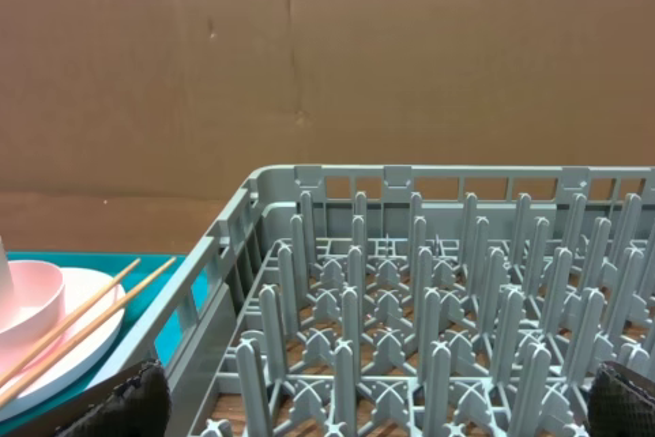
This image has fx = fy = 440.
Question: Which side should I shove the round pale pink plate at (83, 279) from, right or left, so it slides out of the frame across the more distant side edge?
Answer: left

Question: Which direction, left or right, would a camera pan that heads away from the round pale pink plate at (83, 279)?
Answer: right

